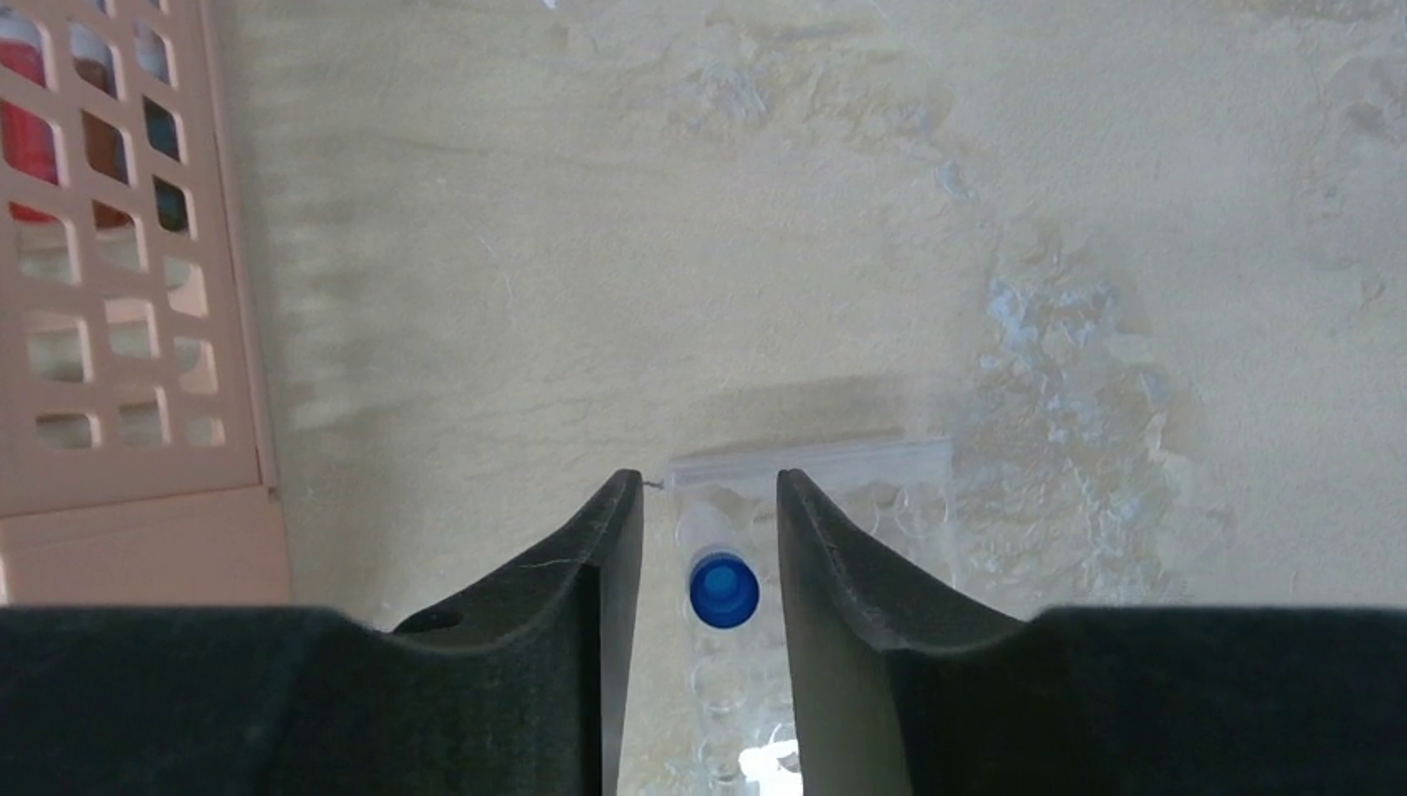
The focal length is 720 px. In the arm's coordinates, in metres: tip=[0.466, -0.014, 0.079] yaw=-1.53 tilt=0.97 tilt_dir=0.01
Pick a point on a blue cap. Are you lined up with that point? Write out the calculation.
Blue cap: pixel (725, 592)
Spot straight below the gripper: (699, 478)
Offset right in the picture ≈ 0.002 m
Offset up in the picture ≈ -0.019 m
Picture right, in the arm's axes = (cos(yaw), sin(yaw)) = (cos(-1.53), sin(-1.53)) = (0.041, -0.999)
Picture up, in the arm's axes = (-sin(yaw), cos(yaw)) = (0.999, 0.041)
Move = offset right × picture right + offset up × picture up = 0.002 × (0.041, -0.999) + (-0.019) × (0.999, 0.041) = (-0.019, -0.003) m
Goal = tip + move = (0.466, -0.014) + (-0.019, -0.003) = (0.447, -0.017) m
Length of the move = √((-0.019)² + (-0.003)²) = 0.019 m
Lined up (within 0.02 m)? 0.019 < 0.02, so yes
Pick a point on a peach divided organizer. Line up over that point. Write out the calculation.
Peach divided organizer: pixel (138, 504)
Spot straight below the gripper: (699, 478)
Offset right in the picture ≈ -0.121 m
Offset up in the picture ≈ -0.006 m
Picture right, in the arm's axes = (cos(yaw), sin(yaw)) = (cos(-1.53), sin(-1.53)) = (0.041, -0.999)
Picture up, in the arm's axes = (-sin(yaw), cos(yaw)) = (0.999, 0.041)
Move = offset right × picture right + offset up × picture up = -0.121 × (0.041, -0.999) + (-0.006) × (0.999, 0.041) = (-0.011, 0.121) m
Goal = tip + move = (0.466, -0.014) + (-0.011, 0.121) = (0.455, 0.107) m
Length of the move = √((-0.011)² + 0.121²) = 0.121 m
Lined up already (within 0.02 m)? 0.121 ≥ 0.02, so no
